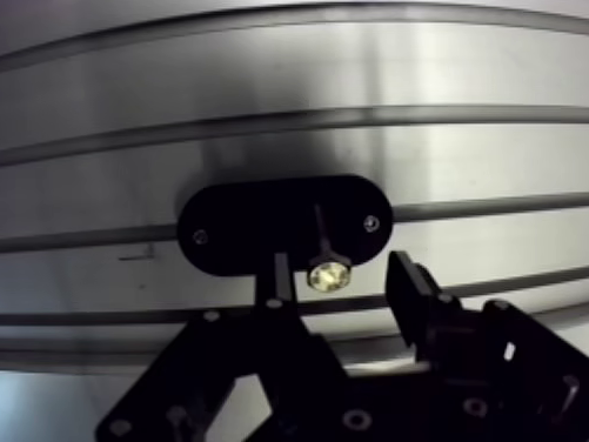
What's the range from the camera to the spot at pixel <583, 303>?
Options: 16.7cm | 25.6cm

25.6cm

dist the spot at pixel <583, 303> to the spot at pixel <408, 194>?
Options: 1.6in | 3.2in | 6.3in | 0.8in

6.3in

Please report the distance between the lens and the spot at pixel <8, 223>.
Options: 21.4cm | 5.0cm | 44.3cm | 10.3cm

21.4cm

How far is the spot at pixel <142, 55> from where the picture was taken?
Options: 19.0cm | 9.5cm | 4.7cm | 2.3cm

19.0cm

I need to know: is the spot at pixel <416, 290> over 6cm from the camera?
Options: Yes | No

Yes

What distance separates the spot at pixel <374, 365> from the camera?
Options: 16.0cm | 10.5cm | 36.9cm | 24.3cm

24.3cm

